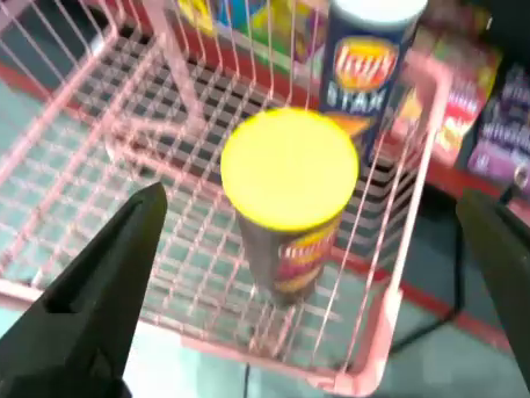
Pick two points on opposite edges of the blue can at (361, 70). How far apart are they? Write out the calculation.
Real size ≈ 6.1 cm
Endpoints: (324, 58), (395, 82)
Size in the image = √((395 - 324)² + (82 - 58)²) = 75 px
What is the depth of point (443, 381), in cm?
96.6
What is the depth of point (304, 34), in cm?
62.3
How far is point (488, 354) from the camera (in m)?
0.996
